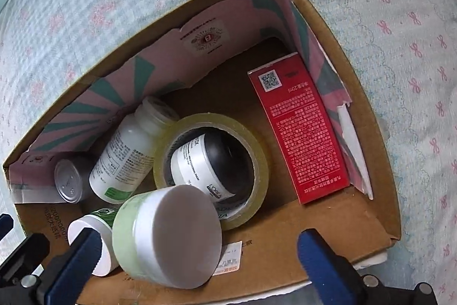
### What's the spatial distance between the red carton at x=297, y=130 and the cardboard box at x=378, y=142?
~0.067 meters

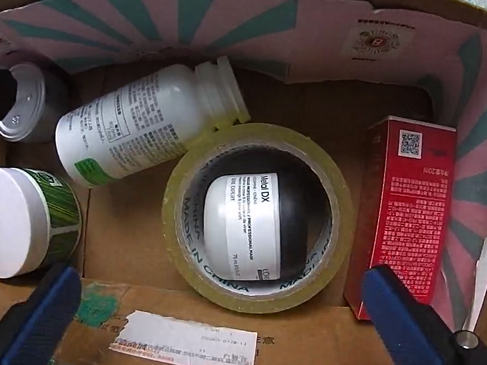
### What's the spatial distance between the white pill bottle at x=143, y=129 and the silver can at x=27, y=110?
~0.085 meters

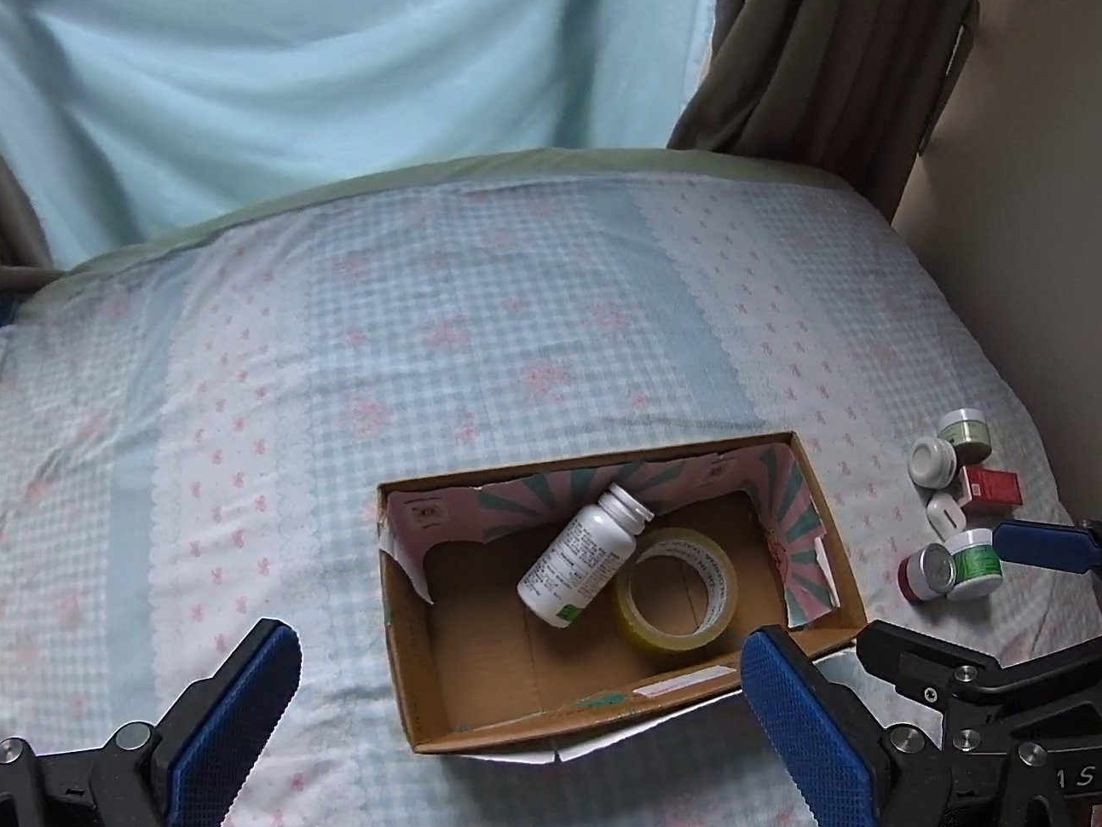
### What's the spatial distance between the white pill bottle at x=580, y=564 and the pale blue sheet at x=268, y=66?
~0.888 meters

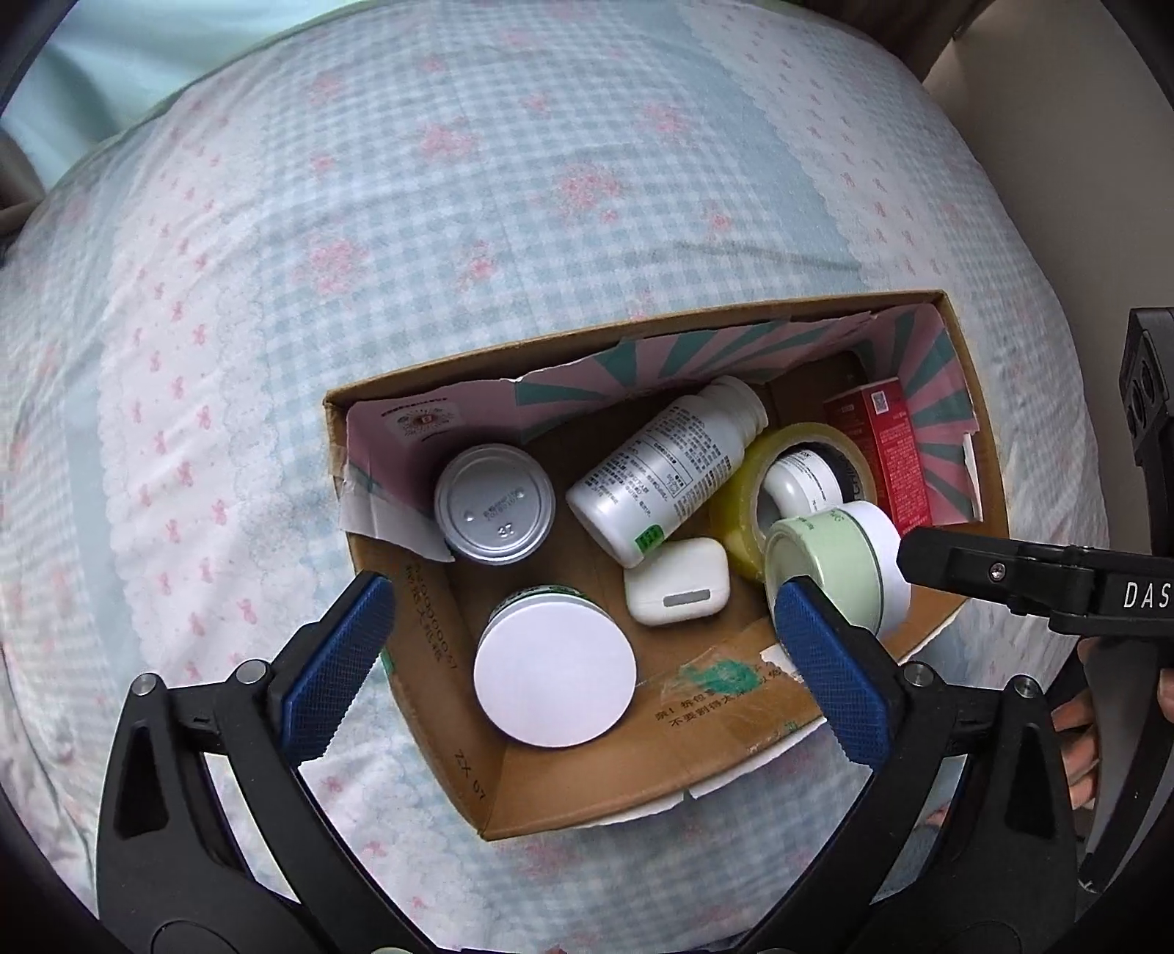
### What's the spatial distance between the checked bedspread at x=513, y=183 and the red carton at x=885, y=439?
~0.284 meters

